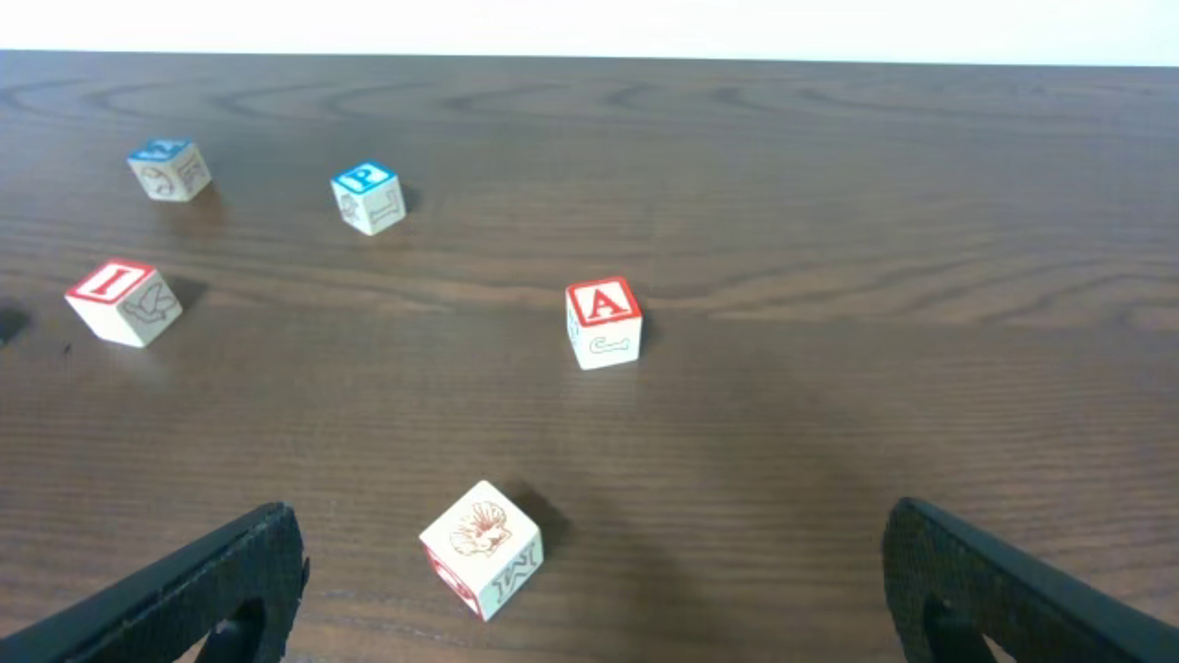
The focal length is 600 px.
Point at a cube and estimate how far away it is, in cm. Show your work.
Position in the image: (603, 315)
Edge pixels: (597, 280), (611, 363)
Size in the image = sqrt((611 - 597)^2 + (363 - 280)^2) = 84 px
True size: about 4.1 cm
Distance = focal length * true size / size in the image = 600 * 4.1 / 84 = 29.3 cm
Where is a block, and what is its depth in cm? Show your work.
Position in the image: (485, 551)
Edge pixels: (447, 511), (520, 584)
Size in the image = sqrt((520 - 447)^2 + (584 - 511)^2) = 103 px
True size: about 3.7 cm
Distance = focal length * true size / size in the image = 600 * 3.7 / 103 = 21.6 cm
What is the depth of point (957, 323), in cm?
31.6
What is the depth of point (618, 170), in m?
0.422
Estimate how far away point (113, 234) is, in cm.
37.2
